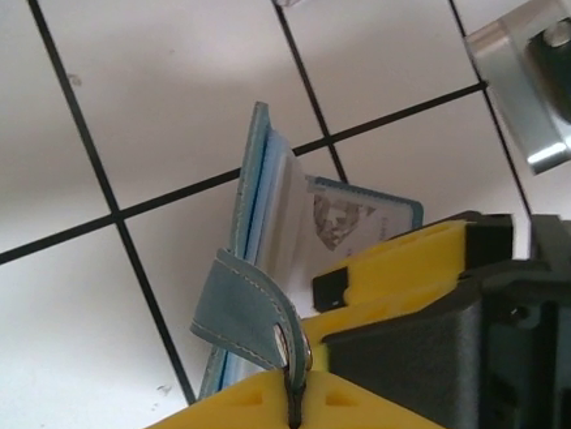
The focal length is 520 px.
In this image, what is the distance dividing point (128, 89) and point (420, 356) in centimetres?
15.4

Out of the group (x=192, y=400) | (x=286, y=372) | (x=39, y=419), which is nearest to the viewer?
(x=286, y=372)

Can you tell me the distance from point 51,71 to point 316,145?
11.4 centimetres

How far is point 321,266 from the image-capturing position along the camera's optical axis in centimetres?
22.7

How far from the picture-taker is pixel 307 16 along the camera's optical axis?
24.1cm

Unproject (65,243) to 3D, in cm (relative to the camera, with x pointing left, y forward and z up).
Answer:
(8.3, 19.4, -1.1)

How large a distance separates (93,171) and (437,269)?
0.135m

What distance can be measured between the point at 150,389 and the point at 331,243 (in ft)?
0.316

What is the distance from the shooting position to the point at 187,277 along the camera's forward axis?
20.9cm

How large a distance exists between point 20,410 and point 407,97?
0.215 metres

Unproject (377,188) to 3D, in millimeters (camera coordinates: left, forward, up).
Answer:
(-44, 246, 12)

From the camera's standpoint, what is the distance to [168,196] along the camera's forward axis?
0.210m

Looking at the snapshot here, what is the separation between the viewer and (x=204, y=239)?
21.3 cm

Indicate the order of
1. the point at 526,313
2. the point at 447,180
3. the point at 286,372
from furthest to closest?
the point at 447,180, the point at 526,313, the point at 286,372

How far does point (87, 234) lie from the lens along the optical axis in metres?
0.197

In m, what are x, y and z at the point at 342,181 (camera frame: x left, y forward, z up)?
(-0.026, 0.239, 0.015)

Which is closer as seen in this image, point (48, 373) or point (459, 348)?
point (459, 348)

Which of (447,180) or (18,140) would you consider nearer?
(18,140)

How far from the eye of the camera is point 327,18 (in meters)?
0.245

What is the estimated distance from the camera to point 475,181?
10.54 inches

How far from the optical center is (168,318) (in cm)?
20.5

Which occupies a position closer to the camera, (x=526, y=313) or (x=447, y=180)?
(x=526, y=313)

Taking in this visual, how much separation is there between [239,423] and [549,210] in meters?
0.265
